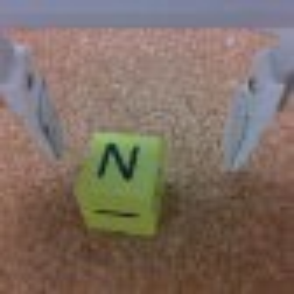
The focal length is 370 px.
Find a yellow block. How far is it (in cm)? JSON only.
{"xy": [120, 187], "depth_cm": 15.9}
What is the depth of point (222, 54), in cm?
27.2
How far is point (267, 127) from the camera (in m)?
0.222
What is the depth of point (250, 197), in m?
0.191
